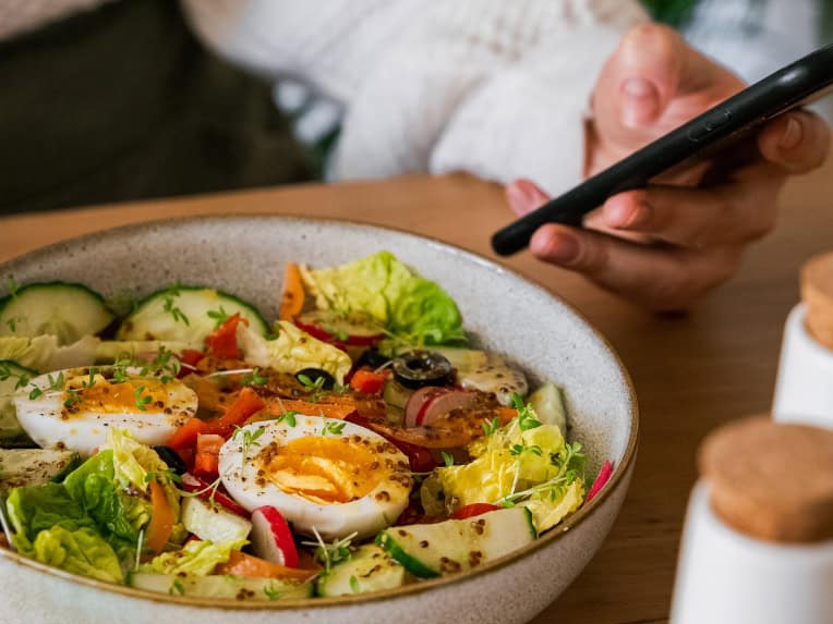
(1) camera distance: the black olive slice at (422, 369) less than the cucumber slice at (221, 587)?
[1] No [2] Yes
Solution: [1] No
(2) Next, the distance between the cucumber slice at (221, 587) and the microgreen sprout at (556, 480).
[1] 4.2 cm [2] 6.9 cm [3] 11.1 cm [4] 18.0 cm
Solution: [3] 11.1 cm
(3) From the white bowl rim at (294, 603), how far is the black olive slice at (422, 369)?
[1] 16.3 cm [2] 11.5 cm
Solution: [1] 16.3 cm
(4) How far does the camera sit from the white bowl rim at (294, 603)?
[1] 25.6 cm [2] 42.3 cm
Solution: [2] 42.3 cm
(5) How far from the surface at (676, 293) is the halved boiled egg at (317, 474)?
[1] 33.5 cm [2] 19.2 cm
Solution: [2] 19.2 cm
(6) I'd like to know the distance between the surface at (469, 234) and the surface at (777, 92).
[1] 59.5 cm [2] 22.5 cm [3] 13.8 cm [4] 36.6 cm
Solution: [2] 22.5 cm
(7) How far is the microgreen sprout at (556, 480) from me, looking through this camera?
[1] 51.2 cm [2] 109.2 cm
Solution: [1] 51.2 cm
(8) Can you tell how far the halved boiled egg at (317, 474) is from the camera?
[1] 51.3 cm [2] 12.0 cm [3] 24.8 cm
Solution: [1] 51.3 cm
